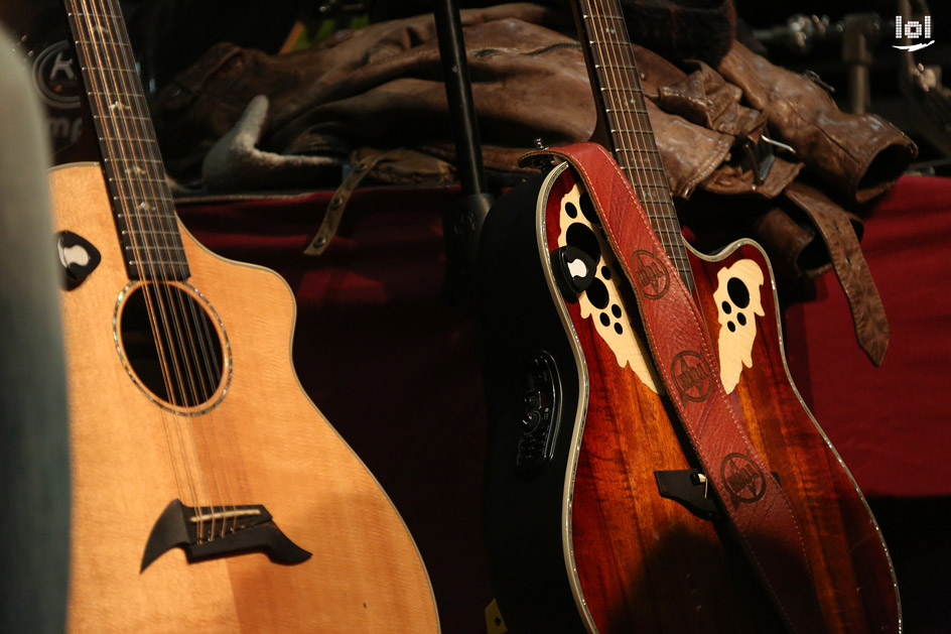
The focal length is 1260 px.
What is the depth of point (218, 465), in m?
1.157
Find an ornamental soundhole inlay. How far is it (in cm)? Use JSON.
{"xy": [604, 287], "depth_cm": 124.6}
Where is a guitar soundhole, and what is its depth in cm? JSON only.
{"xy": [171, 345], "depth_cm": 119.2}
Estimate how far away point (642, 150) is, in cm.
139.7
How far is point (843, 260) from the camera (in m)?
1.528
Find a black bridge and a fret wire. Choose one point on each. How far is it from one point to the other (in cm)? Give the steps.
Black bridge: at (219, 534), depth: about 112.6 cm
Fret wire: at (153, 247), depth: about 121.4 cm
Gap across the image: about 27.3 cm
Depth gap = 121.4 - 112.6 = 8.8 cm
Total distance = sqrt(gap across the image^2 + depth gap^2) = sqrt(27.3^2 + 8.8^2) = 28.7 cm
